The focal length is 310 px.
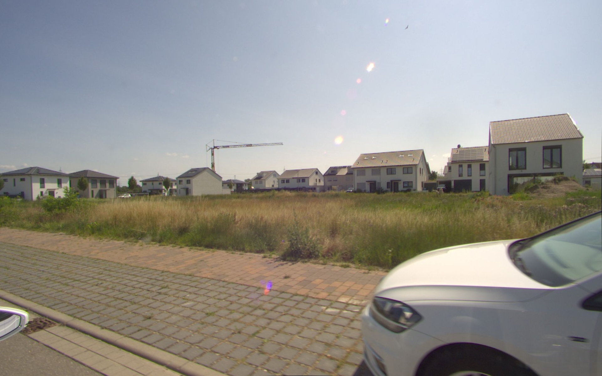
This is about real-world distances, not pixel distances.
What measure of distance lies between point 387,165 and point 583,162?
1421 inches

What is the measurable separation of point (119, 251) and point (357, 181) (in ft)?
213

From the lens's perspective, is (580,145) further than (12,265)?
Yes

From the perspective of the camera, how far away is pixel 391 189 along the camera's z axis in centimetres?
6555

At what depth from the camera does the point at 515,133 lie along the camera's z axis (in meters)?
36.4

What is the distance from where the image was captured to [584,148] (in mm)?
31782

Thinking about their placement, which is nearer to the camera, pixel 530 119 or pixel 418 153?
pixel 530 119

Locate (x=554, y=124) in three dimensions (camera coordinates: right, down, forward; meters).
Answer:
(29.68, -7.82, 36.14)

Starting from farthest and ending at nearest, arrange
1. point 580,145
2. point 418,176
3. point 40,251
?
point 418,176 → point 580,145 → point 40,251

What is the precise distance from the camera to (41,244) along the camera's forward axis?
28.5 feet

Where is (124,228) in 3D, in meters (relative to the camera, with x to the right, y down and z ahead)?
(-5.80, 1.09, 10.06)

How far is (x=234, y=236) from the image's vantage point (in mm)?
7550

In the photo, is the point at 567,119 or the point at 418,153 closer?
the point at 567,119

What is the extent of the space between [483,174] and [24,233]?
64.6 metres

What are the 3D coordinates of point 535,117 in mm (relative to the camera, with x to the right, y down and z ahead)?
(29316, -9125, 38469)

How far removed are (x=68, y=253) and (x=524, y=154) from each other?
146 ft

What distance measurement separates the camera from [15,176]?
2839 inches

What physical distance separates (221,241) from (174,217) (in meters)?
2.49

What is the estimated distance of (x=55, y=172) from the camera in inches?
2957

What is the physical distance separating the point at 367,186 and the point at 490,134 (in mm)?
30950

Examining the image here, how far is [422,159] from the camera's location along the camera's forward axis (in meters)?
69.9

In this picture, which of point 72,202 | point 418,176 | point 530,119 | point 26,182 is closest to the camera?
point 72,202

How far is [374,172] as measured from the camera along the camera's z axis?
67.9 meters
